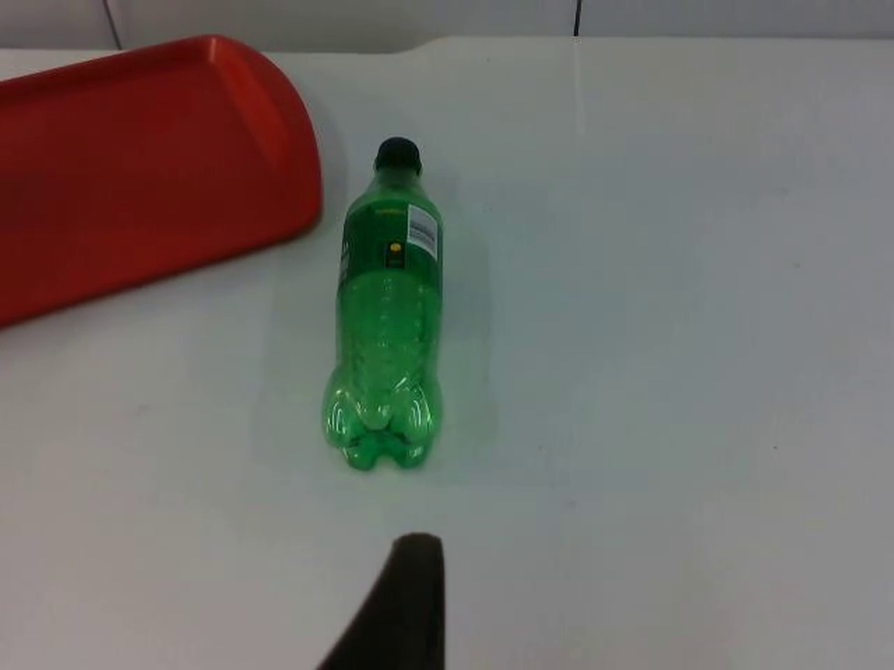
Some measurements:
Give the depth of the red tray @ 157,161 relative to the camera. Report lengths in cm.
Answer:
approximately 62.1 centimeters
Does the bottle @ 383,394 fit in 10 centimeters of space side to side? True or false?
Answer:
true
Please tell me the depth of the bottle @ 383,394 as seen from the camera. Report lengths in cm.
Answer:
approximately 42.6 centimeters
